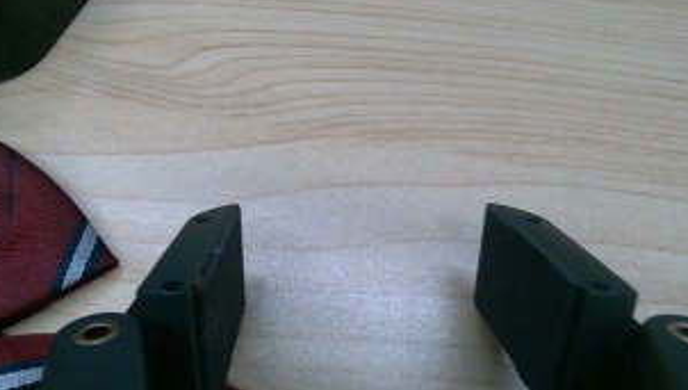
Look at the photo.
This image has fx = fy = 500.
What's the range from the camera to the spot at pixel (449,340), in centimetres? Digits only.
10.5

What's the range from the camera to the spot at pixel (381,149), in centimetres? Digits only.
13.2

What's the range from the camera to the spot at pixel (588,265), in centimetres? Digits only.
7.2

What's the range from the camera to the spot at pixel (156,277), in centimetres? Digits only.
6.9

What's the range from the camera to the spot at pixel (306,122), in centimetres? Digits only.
13.6

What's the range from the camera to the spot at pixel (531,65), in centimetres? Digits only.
15.1

